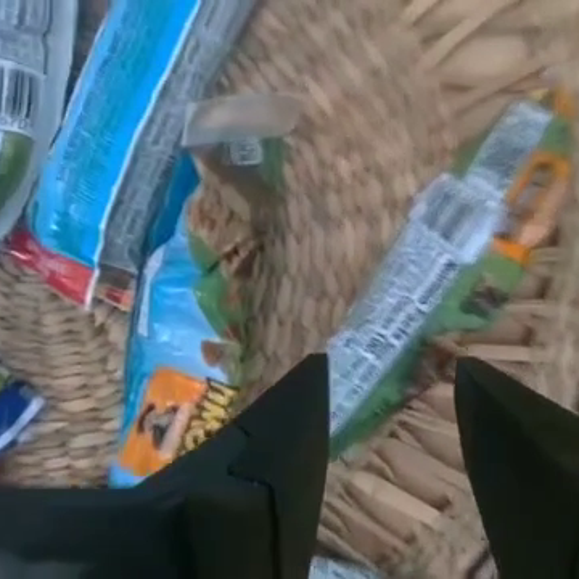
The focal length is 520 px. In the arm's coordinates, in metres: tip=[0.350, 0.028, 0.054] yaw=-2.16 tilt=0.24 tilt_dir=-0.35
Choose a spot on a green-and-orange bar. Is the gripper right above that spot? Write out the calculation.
Green-and-orange bar: pixel (457, 256)
Where the gripper would land: (397, 331)
Gap right in the picture ≈ 0.017 m
Gap up in the picture ≈ 0.022 m
Picture right, in the arm's axes = (cos(yaw), sin(yaw)) = (cos(-2.16), sin(-2.16)) = (-0.556, -0.831)
Picture up, in the arm's axes = (-sin(yaw), cos(yaw)) = (0.831, -0.556)
Move = gap right × picture right + gap up × picture up = 0.017 × (-0.556, -0.831) + 0.022 × (0.831, -0.556) = (0.009, -0.026) m
Goal = tip + move = (0.350, 0.028) + (0.009, -0.026) = (0.359, 0.002) m
Length of the move = √(0.009² + (-0.026)²) = 0.028 m
Lined up (within 0.02 m)? 0.028 ≥ 0.02, so no
